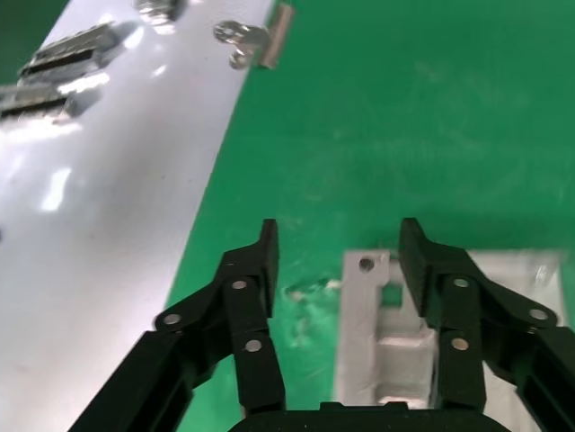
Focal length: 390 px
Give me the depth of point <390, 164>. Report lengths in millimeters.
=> 261 millimeters.
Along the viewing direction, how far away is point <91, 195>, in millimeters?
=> 532 millimeters from the camera.
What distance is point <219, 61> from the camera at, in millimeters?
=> Roughly 565 millimeters.
